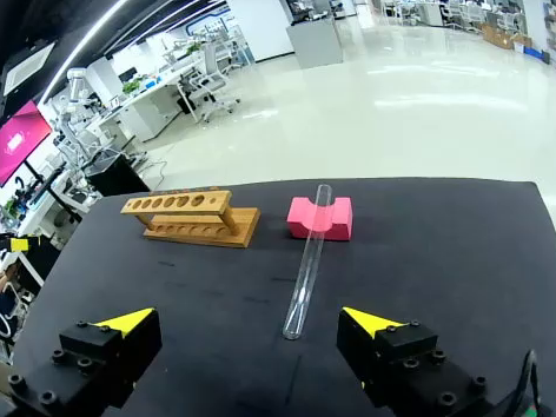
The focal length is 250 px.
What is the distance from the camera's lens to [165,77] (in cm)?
341.4

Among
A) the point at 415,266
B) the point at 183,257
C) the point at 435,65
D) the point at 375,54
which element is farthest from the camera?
the point at 375,54

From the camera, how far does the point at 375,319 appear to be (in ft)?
0.293

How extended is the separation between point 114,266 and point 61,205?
1785mm

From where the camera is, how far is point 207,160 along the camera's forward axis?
2330 mm

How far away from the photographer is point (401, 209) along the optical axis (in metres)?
0.319

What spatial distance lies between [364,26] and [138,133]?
5.320 m

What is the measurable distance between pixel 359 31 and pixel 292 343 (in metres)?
5.849

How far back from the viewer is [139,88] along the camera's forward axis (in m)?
3.476

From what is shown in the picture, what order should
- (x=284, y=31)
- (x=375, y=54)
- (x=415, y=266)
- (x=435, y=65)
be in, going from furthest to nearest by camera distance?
(x=284, y=31) → (x=375, y=54) → (x=435, y=65) → (x=415, y=266)

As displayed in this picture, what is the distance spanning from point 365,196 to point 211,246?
0.819ft

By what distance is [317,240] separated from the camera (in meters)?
0.316

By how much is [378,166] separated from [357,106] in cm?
94.7

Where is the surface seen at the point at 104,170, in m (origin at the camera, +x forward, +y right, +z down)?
(1.748, -1.478, -0.358)

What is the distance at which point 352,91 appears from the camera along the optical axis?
2464 millimetres

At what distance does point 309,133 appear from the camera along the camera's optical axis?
209.7 cm

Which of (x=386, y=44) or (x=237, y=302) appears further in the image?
(x=386, y=44)

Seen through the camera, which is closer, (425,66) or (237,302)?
(237,302)

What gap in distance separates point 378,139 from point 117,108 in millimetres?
3875

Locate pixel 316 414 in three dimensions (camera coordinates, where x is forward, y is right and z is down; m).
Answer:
(0.181, 0.044, 0.200)

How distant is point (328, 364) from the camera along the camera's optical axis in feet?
0.711

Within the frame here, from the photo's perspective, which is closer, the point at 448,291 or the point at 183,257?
the point at 448,291

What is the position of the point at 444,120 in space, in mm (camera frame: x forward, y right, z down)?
(1697, 1446, -771)
